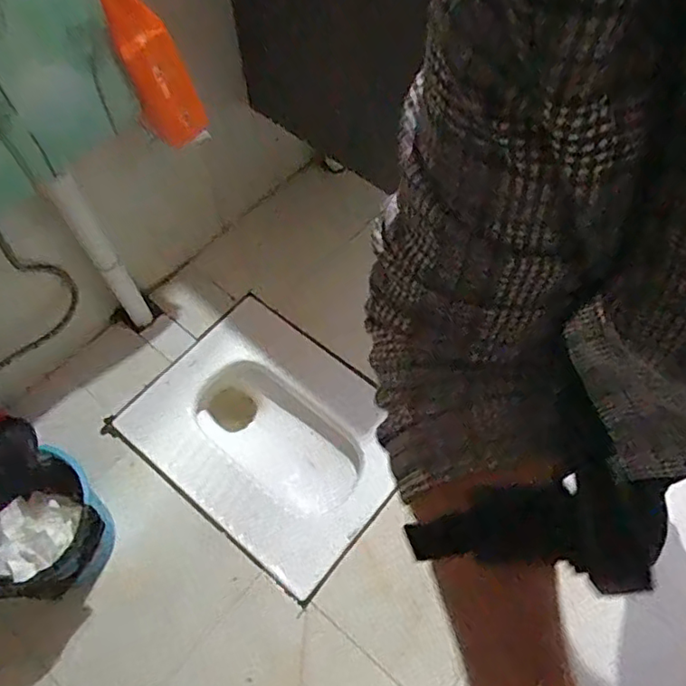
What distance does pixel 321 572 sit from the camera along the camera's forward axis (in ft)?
3.809

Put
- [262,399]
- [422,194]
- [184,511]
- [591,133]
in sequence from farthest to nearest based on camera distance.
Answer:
[262,399] → [184,511] → [422,194] → [591,133]

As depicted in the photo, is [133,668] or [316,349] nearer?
[133,668]

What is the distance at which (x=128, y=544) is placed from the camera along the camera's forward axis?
3.834 ft

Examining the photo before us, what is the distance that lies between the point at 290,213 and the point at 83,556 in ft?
2.959

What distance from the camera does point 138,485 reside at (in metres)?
1.247

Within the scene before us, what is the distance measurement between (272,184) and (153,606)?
0.939m

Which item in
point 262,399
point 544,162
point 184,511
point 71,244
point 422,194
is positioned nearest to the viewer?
point 544,162

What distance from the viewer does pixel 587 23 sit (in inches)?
6.07

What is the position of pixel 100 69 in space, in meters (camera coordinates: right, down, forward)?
(-0.338, -0.382, 0.807)

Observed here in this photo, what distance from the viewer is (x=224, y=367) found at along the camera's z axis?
133.7cm

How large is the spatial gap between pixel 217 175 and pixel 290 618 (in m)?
0.898

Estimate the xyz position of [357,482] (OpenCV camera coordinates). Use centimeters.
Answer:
(3.1, 30.6, 126.8)

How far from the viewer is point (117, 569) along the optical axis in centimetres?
113.4

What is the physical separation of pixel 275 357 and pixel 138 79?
0.676 metres

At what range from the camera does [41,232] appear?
0.978 metres

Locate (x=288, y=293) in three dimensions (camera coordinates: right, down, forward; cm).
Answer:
(-15.0, -13.5, 158.5)

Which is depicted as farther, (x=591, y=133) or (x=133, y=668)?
(x=133, y=668)

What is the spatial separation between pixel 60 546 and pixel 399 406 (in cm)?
93.2

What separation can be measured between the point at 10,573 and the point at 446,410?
0.988 meters

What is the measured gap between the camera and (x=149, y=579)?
1.129 metres

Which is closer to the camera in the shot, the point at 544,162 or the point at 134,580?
the point at 544,162

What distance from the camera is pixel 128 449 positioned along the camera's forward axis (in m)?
1.270
